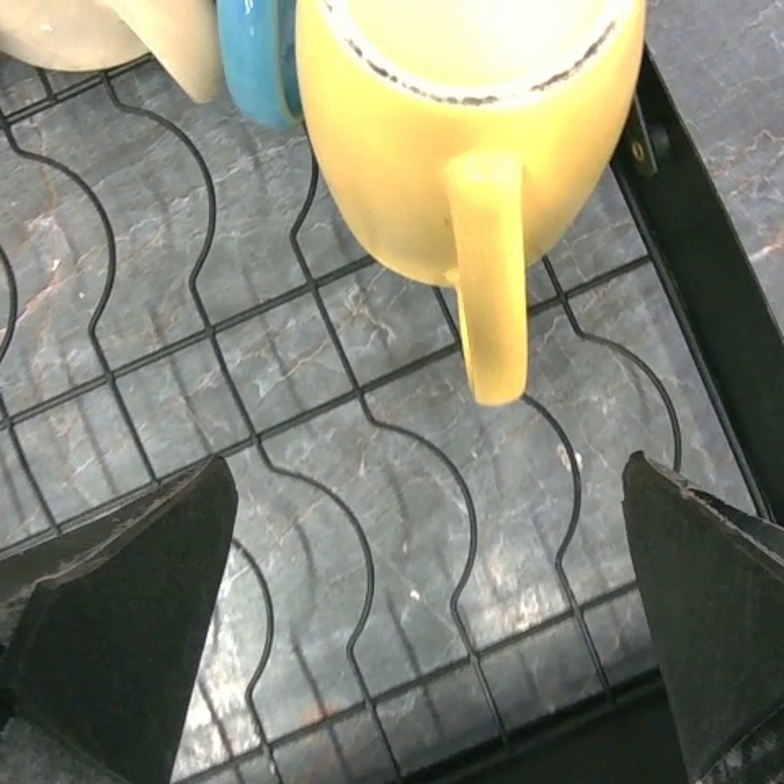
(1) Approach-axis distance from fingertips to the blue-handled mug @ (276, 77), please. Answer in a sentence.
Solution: Along the tool axis, the blue-handled mug @ (276, 77) sits beyond the tool tip by 90 mm.
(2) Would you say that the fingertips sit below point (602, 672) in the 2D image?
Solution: No.
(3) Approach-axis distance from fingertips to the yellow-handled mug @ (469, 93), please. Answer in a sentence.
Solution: Along the tool axis, the yellow-handled mug @ (469, 93) sits beyond the tool tip by 33 mm.
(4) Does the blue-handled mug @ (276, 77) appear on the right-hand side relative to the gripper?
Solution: No.
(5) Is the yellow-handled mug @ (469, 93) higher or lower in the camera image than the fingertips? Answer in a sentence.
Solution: The yellow-handled mug @ (469, 93) is higher in the camera image.
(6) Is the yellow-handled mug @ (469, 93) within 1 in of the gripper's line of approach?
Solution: No.
